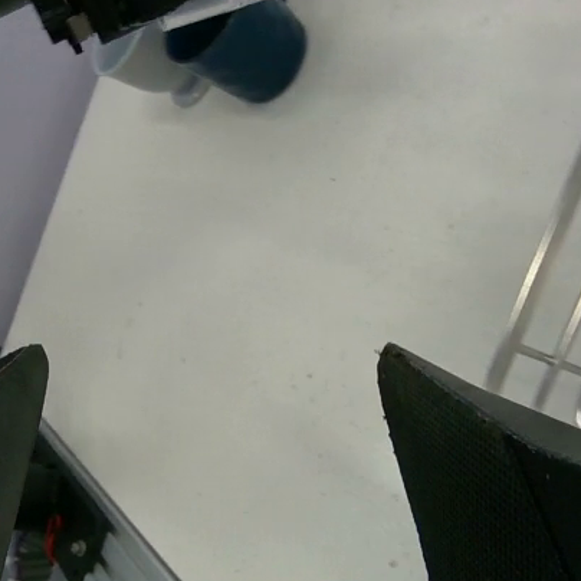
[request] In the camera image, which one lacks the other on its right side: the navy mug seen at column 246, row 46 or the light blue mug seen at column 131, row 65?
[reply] the navy mug
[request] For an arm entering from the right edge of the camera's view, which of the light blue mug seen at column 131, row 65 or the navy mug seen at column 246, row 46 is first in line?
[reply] the navy mug
